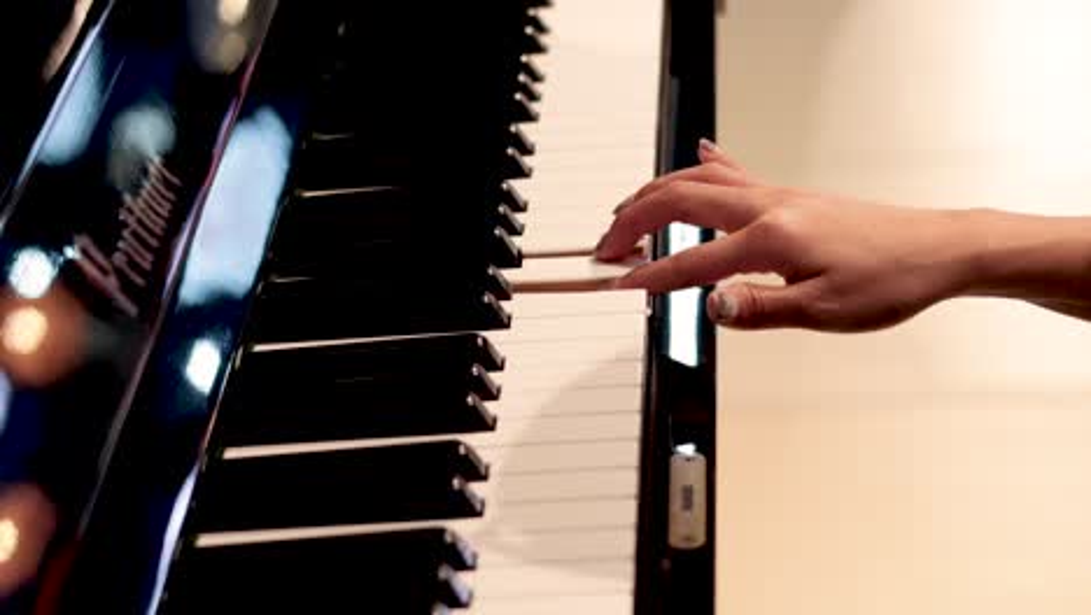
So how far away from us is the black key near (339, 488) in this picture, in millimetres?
I'd say 685mm.
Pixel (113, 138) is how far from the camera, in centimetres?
The camera is 71.3cm from pixel (113, 138).
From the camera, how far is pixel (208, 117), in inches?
30.2in or so.
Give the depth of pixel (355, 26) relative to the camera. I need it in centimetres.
90.5cm or so.
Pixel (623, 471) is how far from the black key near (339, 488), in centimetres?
9.5cm or so.
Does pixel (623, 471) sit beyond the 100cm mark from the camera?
no
